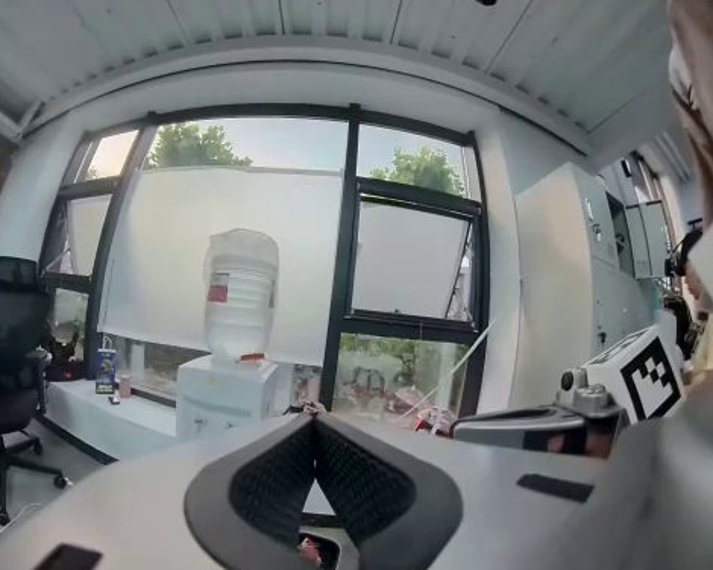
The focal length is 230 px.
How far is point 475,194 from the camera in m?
1.558

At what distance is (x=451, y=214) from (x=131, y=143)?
2529mm

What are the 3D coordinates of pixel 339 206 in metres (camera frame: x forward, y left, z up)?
(1.398, 0.099, 0.486)

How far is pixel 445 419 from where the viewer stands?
1059 millimetres

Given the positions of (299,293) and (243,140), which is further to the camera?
(243,140)

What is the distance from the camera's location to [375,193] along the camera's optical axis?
139.8 centimetres

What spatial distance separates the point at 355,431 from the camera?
0.276 ft

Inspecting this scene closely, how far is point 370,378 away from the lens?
1392 millimetres

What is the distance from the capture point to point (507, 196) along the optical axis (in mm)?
1292

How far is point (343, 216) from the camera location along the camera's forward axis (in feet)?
4.340

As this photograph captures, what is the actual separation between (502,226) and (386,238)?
2.397ft

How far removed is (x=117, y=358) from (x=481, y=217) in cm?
270.7

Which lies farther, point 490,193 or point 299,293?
point 490,193

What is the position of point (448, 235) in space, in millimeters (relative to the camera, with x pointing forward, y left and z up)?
(1544, -624, 335)

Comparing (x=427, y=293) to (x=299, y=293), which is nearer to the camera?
(x=299, y=293)

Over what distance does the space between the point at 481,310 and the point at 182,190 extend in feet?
6.985

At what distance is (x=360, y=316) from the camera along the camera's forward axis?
49.43 inches

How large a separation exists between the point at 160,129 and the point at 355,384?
8.328 feet

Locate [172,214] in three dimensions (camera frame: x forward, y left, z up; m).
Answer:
(1.221, 1.216, 0.511)

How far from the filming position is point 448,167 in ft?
5.423

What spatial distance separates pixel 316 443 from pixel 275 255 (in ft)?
2.600
